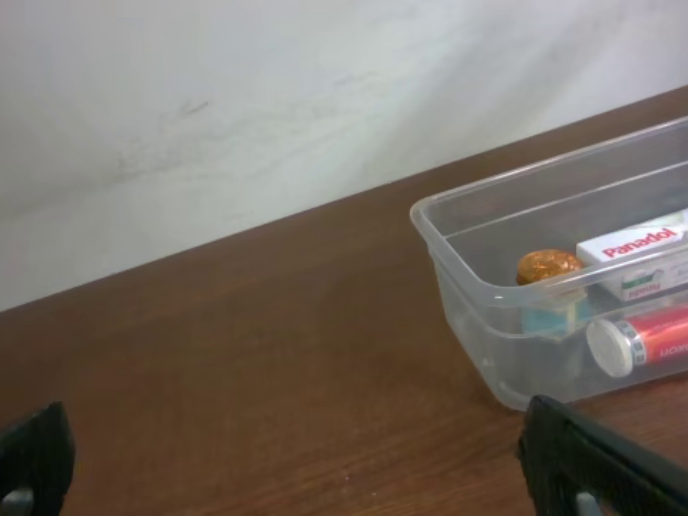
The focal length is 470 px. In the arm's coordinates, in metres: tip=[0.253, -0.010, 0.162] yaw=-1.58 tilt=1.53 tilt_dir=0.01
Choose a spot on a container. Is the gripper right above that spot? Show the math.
Container: at (635, 178)
Spot straight below the gripper: below the image
Offset right in the image ≈ 0.231 m
Offset up in the image ≈ 0.269 m
Image right, in the arm's axes = (cos(yaw), sin(yaw)) = (cos(-1.58), sin(-1.58)) = (-0.009, -1.000)
Image up, in the arm's axes = (-sin(yaw), cos(yaw)) = (1.000, -0.009)
Move = offset right · image right + offset up · image up = 0.231 · (-0.009, -1.000) + 0.269 · (1.000, -0.009) = (0.267, -0.233) m
Target = tip + move = (0.253, -0.010) + (0.267, -0.233) = (0.520, -0.243) m
Length of the move = √(0.267² + (-0.233)²) = 0.354 m
Lined up (within 0.02 m)? 0.354 ≥ 0.02, so no
